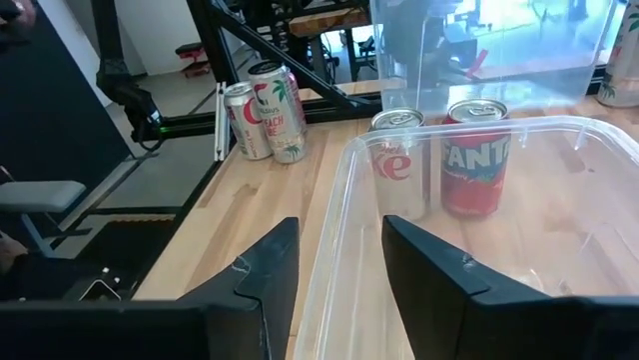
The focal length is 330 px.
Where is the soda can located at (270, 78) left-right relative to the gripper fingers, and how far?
Around 7.8 cm to the left.
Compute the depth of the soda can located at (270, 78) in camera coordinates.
45.6 cm from the camera.
